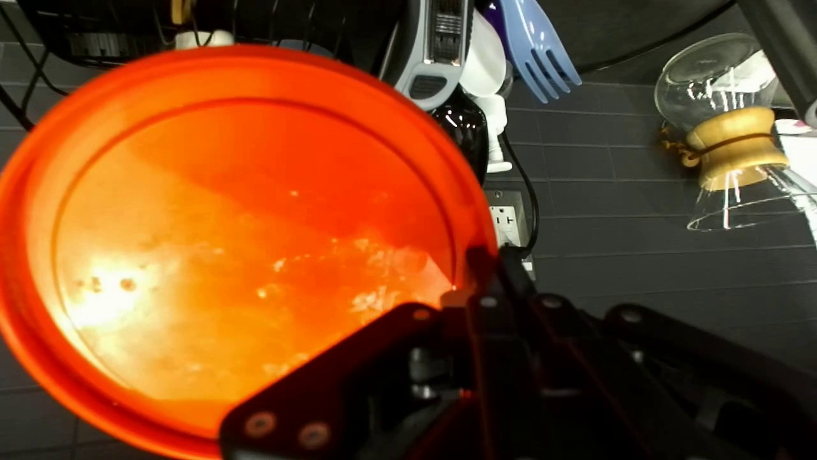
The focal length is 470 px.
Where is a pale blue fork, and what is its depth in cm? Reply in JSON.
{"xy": [540, 58], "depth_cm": 23.3}
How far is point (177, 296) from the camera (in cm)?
16.0
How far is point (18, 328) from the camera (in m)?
0.151
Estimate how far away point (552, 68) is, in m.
0.236
